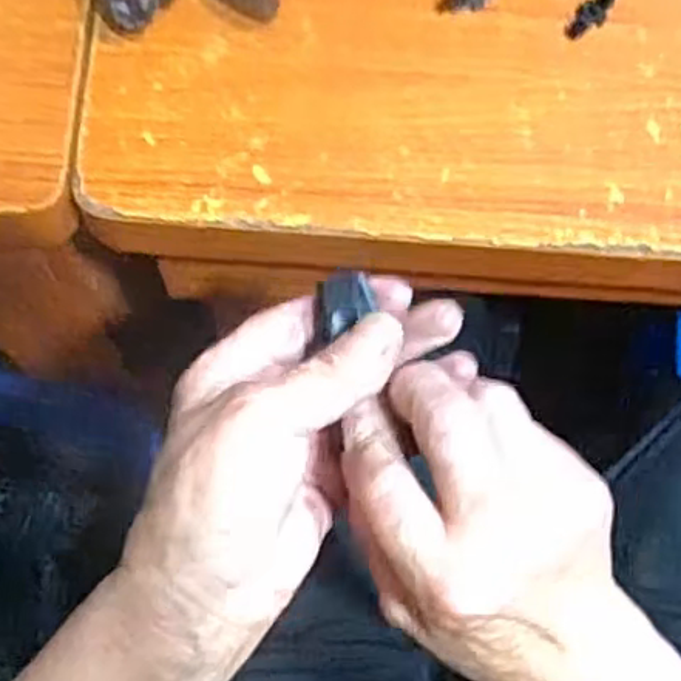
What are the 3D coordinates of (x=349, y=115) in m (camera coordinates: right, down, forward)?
(0.005, -0.097, 0.436)

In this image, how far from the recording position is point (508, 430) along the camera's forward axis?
30.0 cm

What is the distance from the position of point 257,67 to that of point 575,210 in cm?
15.9

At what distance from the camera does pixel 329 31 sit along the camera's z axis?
45.4 cm

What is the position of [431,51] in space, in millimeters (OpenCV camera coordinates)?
(44, -129, 452)

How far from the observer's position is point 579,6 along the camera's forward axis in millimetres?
462

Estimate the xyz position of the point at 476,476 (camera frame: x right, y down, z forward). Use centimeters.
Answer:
(4.5, 4.5, 28.8)

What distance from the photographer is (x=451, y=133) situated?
1.422ft

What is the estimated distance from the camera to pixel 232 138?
0.429 m

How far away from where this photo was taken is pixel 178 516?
0.284 metres

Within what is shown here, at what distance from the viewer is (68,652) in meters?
0.292

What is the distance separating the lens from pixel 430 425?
0.954ft

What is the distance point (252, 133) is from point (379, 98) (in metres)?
0.061

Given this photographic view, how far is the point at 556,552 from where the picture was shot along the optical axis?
0.976 ft

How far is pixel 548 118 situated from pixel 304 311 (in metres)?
0.168

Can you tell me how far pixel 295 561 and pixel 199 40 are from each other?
10.13 inches

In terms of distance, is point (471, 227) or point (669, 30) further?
point (669, 30)

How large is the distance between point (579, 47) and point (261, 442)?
0.890 ft

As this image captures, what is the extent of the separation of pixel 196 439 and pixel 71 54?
0.236 metres
